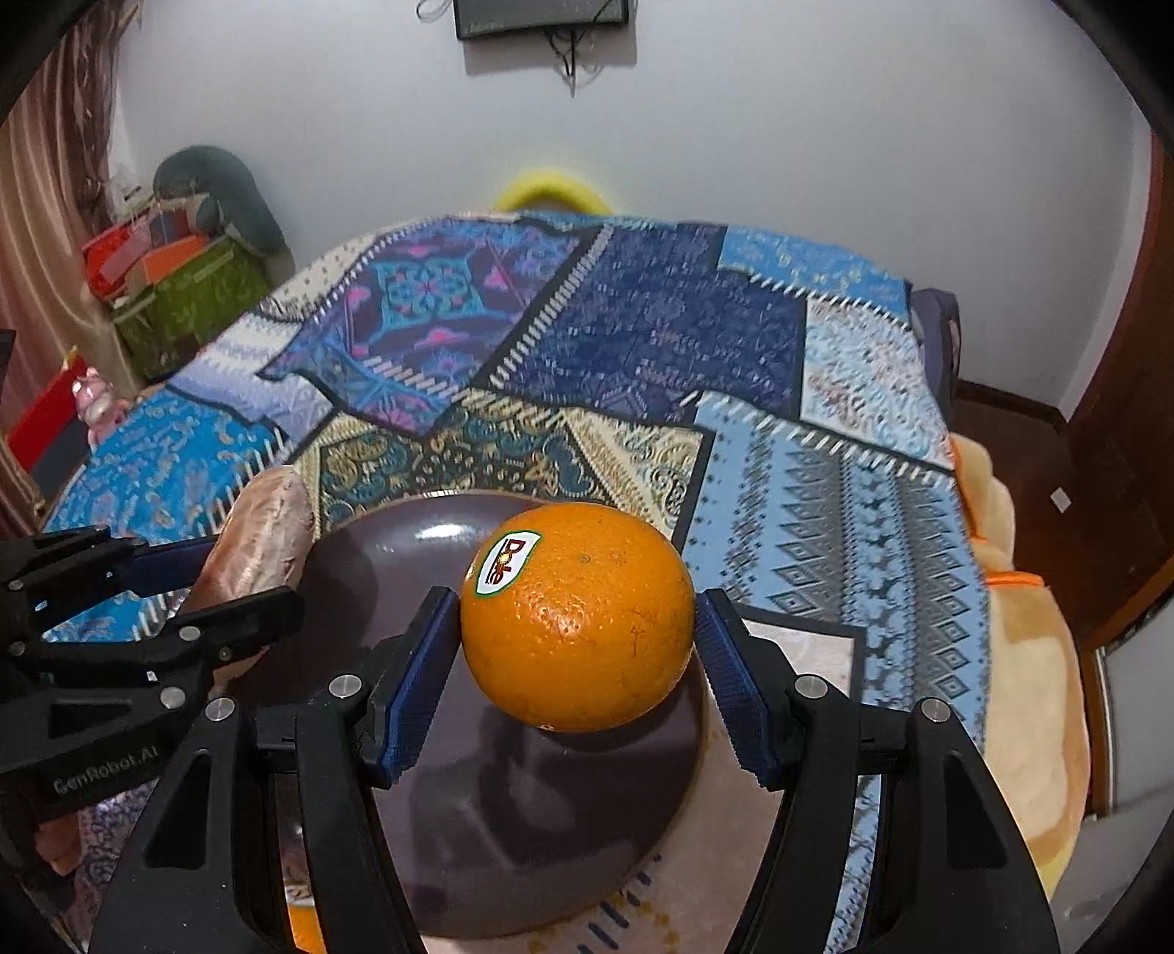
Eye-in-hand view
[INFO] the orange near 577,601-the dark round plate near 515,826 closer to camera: the orange
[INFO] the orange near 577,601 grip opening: 0.057 m
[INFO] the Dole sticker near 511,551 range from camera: 0.109 m
